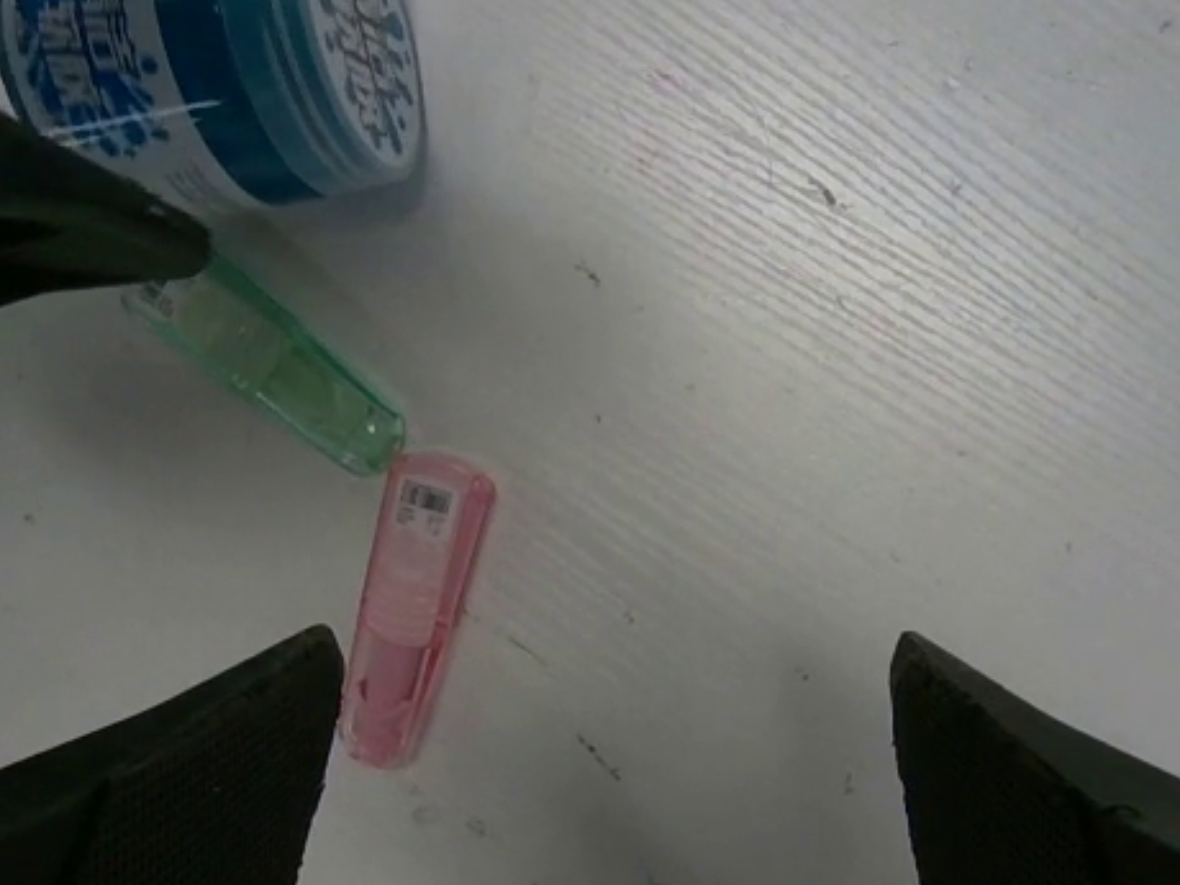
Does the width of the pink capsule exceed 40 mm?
No.

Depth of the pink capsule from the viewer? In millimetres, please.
258

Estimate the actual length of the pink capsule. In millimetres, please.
84

